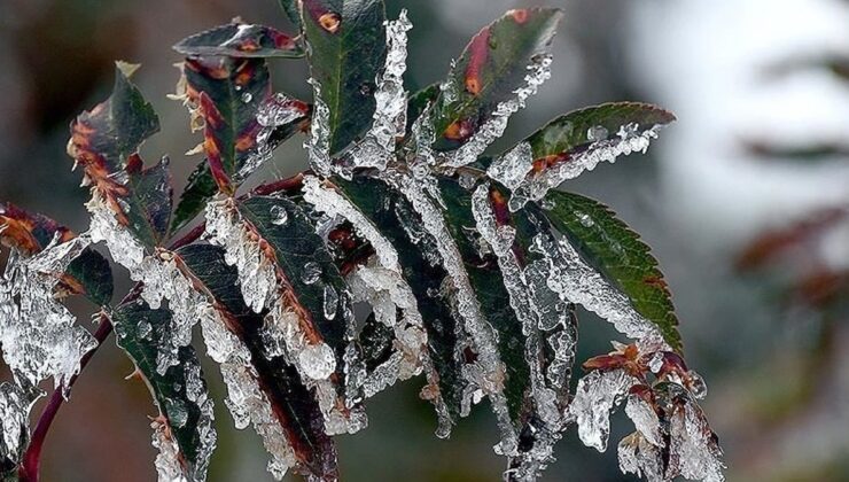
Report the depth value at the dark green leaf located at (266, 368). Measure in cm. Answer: Approx. 25.8 cm
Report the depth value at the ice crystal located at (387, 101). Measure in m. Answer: Approx. 0.268 m
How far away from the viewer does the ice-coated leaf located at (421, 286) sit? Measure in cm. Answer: Approx. 26.4 cm
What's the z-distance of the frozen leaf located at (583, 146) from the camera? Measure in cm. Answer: Approx. 26.7 cm
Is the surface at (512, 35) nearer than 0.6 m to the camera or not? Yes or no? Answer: Yes
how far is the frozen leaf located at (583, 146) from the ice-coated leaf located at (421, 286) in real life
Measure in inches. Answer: Approx. 1.3 in
